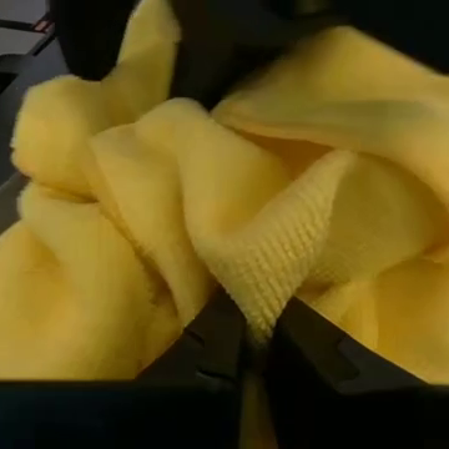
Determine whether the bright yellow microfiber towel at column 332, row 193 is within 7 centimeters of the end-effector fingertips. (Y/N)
Y.
